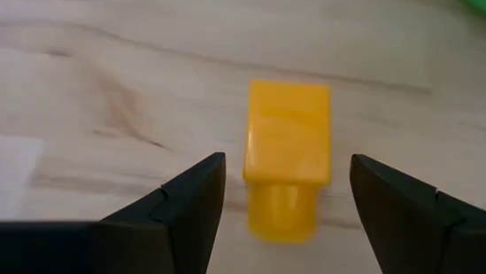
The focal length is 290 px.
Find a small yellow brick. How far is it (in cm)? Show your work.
Position in the image: (287, 154)
Edge pixels: (286, 82), (286, 241)
Apparent span = 241 - 82 = 159 px
Actual span ~ 6.1 cm
Distance = focal length * actual span / apparent span = 290 * 6.1 / 159 = 11.1 cm
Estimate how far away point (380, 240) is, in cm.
8.5
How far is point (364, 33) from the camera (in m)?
0.16
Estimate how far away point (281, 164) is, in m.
0.11
